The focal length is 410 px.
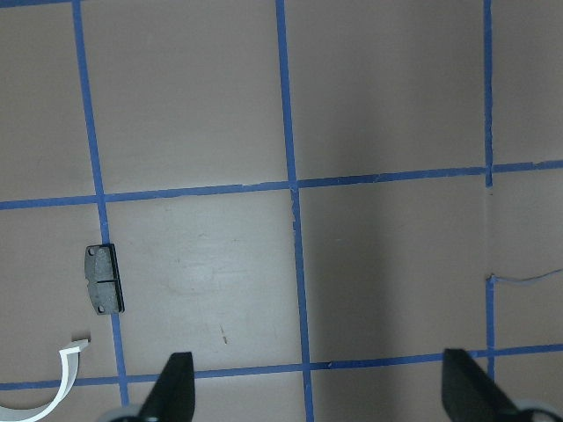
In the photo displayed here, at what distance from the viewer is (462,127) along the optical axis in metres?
0.50

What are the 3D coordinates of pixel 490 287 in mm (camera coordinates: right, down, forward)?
(263, 95, 520)

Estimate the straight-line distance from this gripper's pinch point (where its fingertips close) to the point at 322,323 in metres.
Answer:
0.38

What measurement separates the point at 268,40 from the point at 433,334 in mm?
420

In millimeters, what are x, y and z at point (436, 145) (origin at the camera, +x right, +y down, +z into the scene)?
(187, -82, 498)

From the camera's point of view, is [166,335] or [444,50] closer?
[444,50]

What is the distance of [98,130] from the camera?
493mm

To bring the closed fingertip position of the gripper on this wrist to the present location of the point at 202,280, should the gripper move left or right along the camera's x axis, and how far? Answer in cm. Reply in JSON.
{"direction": "left", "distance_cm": 11.5}

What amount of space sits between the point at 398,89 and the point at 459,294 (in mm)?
270

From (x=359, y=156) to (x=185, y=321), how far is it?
0.30 m

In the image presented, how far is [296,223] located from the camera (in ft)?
1.67

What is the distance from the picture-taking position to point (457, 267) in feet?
1.69

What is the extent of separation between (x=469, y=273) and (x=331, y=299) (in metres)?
0.18

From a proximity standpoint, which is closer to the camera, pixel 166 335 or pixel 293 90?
pixel 293 90

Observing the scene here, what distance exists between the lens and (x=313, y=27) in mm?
480

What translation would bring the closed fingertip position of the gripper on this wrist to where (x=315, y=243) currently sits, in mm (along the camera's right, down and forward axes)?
(27, -18, 351)

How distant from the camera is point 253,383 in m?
0.53

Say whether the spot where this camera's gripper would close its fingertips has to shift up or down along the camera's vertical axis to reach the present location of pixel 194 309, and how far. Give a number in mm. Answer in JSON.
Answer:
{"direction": "down", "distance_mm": 65}

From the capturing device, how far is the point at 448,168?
0.50 metres

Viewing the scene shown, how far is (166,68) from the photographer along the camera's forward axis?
48.5 cm

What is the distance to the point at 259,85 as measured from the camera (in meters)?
0.49

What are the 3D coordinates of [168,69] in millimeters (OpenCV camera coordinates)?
(-137, -170, 485)

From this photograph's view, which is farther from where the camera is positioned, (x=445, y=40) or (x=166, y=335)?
(x=166, y=335)

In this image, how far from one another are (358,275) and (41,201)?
40.4cm

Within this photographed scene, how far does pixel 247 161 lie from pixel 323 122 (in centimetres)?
10.3
